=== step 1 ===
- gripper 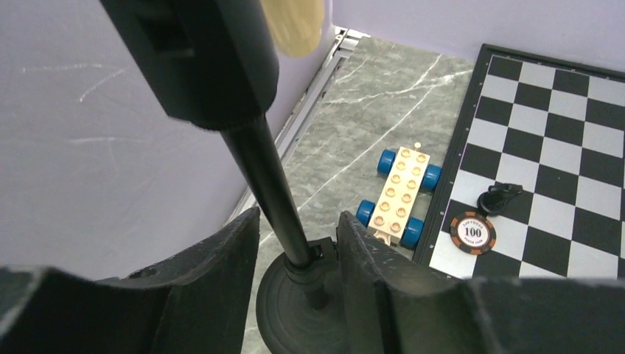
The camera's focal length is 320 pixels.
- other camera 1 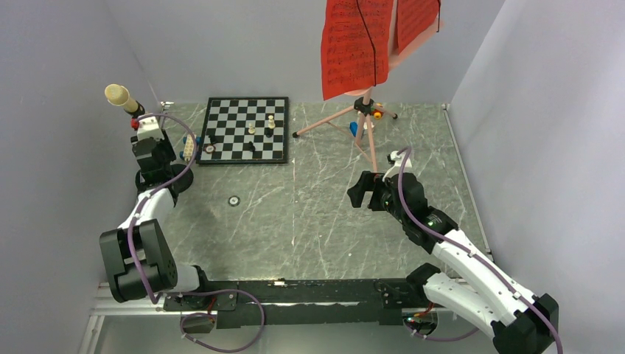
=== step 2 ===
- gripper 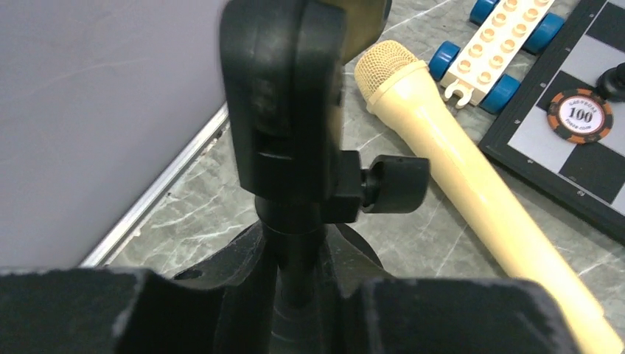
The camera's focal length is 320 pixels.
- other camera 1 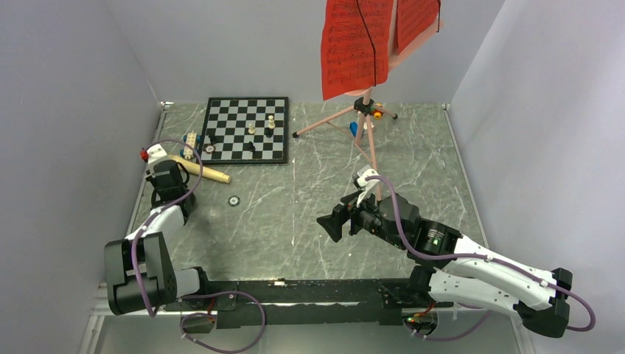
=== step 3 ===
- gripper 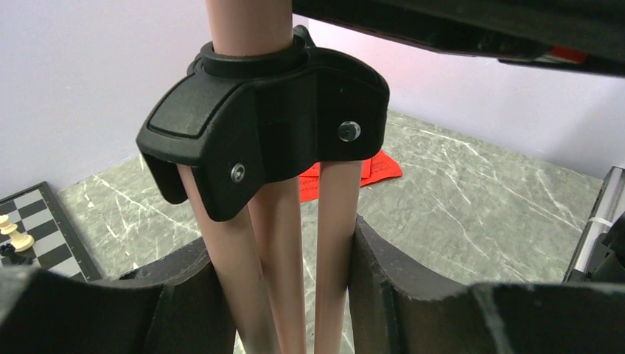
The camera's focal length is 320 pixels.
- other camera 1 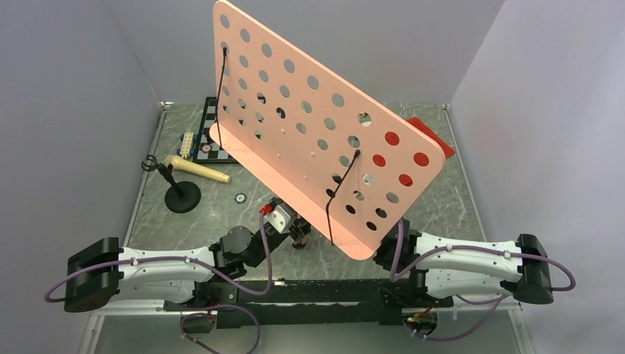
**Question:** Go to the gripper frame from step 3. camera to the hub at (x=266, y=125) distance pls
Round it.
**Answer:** I'd say 7 cm.

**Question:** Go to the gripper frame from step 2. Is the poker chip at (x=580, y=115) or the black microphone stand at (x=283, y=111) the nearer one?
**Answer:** The closer one is the black microphone stand.

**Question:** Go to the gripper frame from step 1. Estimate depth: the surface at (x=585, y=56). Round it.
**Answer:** About 37 cm from the camera.

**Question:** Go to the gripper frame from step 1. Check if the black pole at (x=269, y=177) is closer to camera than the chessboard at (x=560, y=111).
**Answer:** yes

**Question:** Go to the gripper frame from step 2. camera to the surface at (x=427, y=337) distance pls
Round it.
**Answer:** Estimated at 3 cm.

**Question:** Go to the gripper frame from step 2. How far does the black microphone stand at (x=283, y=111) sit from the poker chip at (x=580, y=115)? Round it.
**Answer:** Approximately 24 cm.

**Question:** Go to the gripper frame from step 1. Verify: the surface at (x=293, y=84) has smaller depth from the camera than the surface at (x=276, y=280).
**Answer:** no

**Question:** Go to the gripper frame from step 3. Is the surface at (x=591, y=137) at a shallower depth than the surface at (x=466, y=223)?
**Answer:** no

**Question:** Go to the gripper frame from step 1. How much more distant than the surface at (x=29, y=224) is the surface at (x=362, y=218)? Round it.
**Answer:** Around 13 cm deeper.

